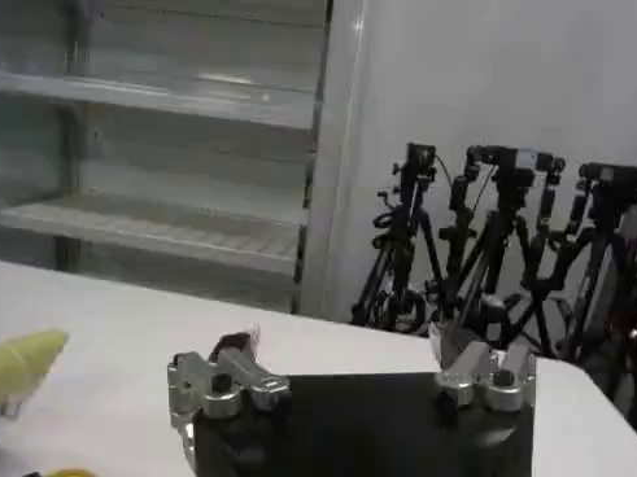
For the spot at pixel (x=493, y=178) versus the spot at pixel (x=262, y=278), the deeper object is the spot at pixel (x=262, y=278).
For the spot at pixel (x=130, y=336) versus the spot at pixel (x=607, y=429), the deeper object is the spot at pixel (x=130, y=336).
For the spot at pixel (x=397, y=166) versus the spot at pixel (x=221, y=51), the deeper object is the spot at pixel (x=221, y=51).
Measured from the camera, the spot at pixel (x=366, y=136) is 59.9 inches away.
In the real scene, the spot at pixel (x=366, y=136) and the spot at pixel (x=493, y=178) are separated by 20.1 inches, point to point.
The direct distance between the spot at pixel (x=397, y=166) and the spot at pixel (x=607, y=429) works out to 33.6 inches.
